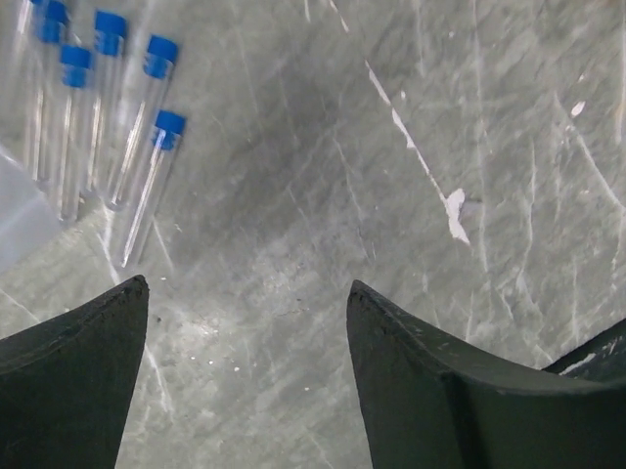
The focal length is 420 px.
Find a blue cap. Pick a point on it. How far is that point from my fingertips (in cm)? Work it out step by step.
Where the fingertips would meet: at (247, 286), depth ≈ 14.9 cm
Blue cap: at (77, 58), depth ≈ 18.7 cm
Ahead = object depth - fingertip depth = 18.7 - 14.9 = 3.8 cm
Right of the fingertips ≈ -7.7 cm
Down from the fingertips ≈ -9.7 cm
Total distance = √(ahead² + right² + down²) = √(3.8² + (-7.7)² + (-9.7)²) = 13.0 cm
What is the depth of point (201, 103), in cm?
20.6
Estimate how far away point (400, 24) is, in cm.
20.4
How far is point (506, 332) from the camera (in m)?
0.254
